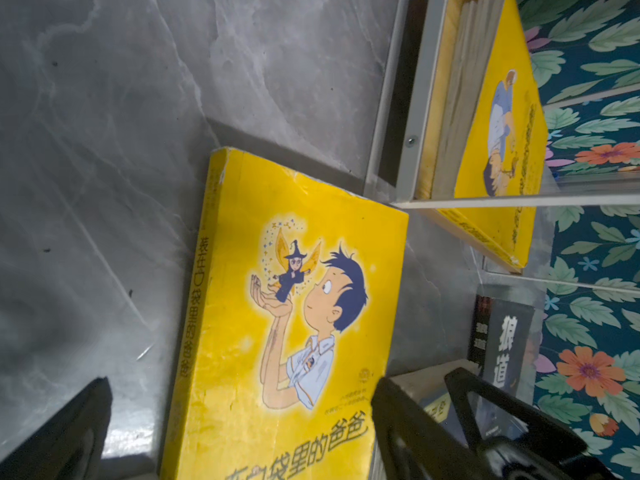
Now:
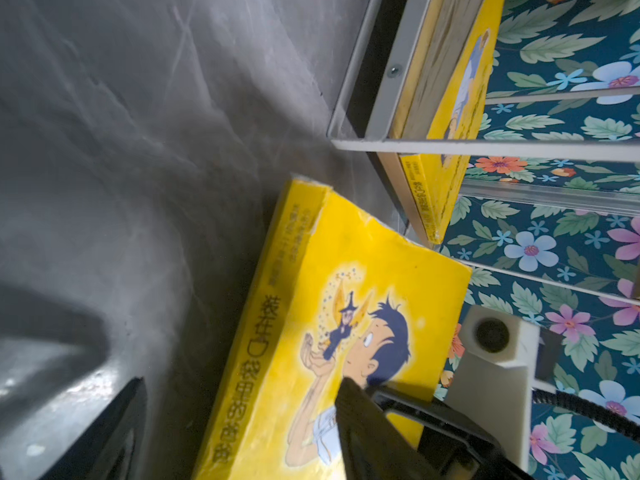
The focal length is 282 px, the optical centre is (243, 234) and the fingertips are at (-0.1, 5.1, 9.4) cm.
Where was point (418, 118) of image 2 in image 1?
[445, 172]
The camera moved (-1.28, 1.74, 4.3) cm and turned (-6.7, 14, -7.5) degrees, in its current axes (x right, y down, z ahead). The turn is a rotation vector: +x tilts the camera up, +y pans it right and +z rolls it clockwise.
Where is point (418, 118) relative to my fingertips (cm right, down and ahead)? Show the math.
In image 1: (445, 172)
Lens distortion: small
Corrected for the turn = (445, 172) rotated by (6.7, -14, 7.5) degrees = (366, 167)
Shift in x = 366 - 418 = -52 px
Pixels from centre = 366 - 243 = 123 px
Depth = (focal length × move right - pixels from centre × move ahead) / shift = (282 × (-1.28) - 123 × 4.3) / (-52) = (-360.96 - 528.9) / (-52) = -889.86 / (-52) = 17.1 cm
Right of the camera ≈ 10.7 cm
Down from the camera ≈ -6.6 cm
Offset = (right, down, depth) - fingertips = (10.7, -6.6, 17.1) - (-0.1, 5.1, 9.4) = (10.8, -11.7, 7.7) cm
If I closed now, would that point be between the fingertips? no
